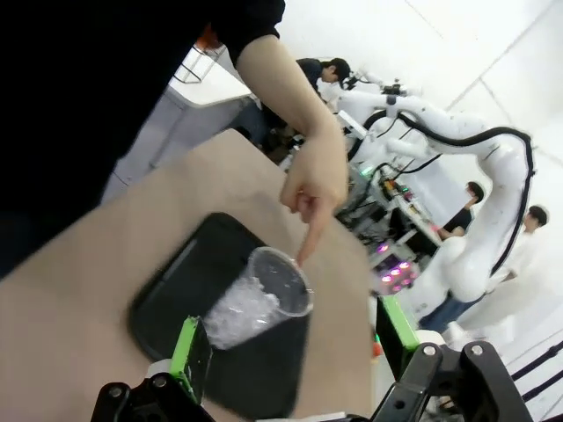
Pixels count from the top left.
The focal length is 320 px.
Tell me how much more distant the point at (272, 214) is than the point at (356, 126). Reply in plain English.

By about 10.4 centimetres.

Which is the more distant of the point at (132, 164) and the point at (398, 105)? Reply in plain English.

The point at (132, 164) lies farther out.

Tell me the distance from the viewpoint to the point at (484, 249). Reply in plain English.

It's about 73.5 centimetres away.

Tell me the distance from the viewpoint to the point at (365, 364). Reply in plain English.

Depth: 62.1 centimetres.

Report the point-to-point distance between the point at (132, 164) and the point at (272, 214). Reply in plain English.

133.8 centimetres

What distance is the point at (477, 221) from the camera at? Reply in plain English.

It's roughly 76.9 centimetres from the lens.

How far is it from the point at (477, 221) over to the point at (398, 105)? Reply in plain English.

They're about 38.3 centimetres apart.

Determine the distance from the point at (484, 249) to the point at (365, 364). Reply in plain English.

The distance is about 44.4 centimetres.

